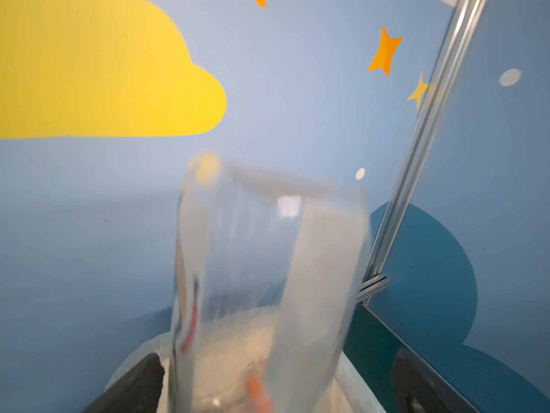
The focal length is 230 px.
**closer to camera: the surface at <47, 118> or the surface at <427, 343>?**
surface at <47, 118>

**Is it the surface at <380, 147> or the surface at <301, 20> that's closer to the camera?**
surface at <301, 20>

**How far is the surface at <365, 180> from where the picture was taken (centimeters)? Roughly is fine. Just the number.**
48

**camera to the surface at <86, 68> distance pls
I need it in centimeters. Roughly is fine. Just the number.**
21

